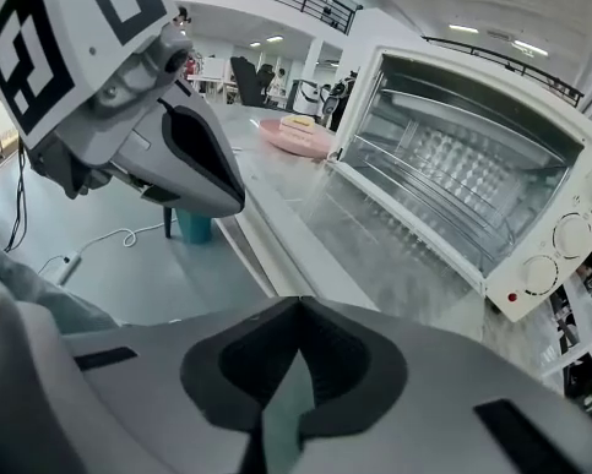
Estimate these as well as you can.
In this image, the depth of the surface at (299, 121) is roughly 15.3 inches.
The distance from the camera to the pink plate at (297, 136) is 16.2 inches.
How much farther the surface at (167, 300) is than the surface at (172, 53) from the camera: 27.5 inches.
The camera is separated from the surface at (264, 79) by 115.5 inches.
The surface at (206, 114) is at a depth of 4.7 inches.
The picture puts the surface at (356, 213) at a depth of 10.6 inches.
